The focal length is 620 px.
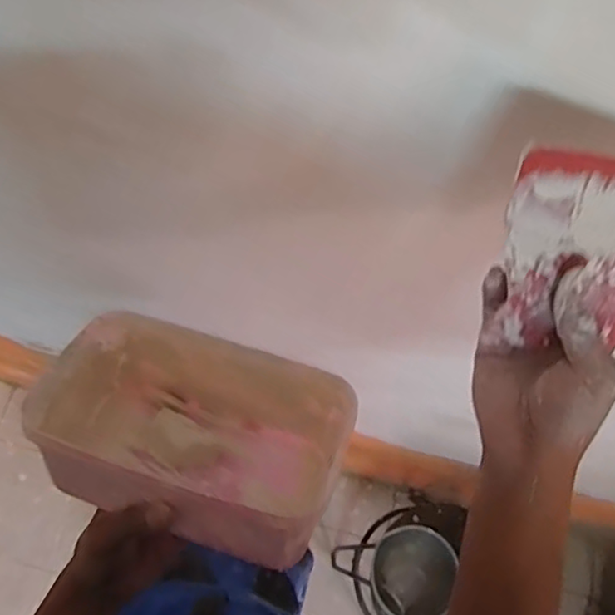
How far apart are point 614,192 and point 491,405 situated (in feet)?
0.440

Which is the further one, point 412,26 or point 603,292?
point 603,292

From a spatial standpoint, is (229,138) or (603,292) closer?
(603,292)

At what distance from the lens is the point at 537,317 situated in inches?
13.38

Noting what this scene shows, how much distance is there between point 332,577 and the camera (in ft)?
5.704

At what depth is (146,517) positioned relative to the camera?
0.359 m

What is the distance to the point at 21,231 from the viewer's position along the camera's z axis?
4.133 feet

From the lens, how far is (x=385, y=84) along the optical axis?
0.347 metres

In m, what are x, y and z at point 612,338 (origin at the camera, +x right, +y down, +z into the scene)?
(0.175, 0.018, 0.358)

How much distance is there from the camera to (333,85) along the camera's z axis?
358 mm

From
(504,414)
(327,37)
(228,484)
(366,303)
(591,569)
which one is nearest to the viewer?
(327,37)

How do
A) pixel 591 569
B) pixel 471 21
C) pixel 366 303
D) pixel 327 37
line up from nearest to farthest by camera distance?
pixel 471 21 < pixel 327 37 < pixel 366 303 < pixel 591 569

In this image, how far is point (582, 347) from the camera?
32.4 centimetres

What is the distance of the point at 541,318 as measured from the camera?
34.0cm

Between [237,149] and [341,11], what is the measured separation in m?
0.151

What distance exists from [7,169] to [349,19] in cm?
104.9

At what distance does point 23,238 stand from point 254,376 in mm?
1018

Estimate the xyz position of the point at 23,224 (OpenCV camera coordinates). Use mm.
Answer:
(-569, -166, 1251)

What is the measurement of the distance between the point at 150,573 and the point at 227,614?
0.132 meters

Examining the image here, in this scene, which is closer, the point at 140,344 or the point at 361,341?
the point at 140,344

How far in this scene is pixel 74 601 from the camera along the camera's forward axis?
41.2cm

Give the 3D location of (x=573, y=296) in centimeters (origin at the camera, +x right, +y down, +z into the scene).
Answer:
(13.7, -0.6, 32.1)

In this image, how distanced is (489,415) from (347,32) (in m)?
0.226
